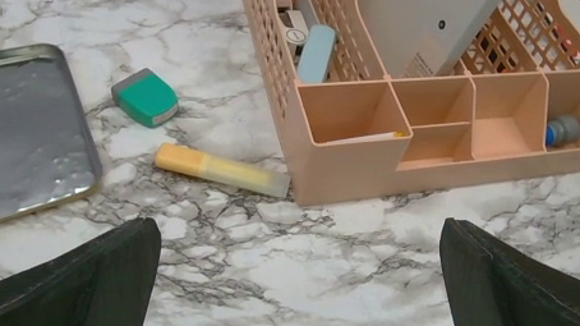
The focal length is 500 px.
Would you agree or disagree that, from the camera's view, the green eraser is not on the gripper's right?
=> agree
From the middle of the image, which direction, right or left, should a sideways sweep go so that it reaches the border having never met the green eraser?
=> right
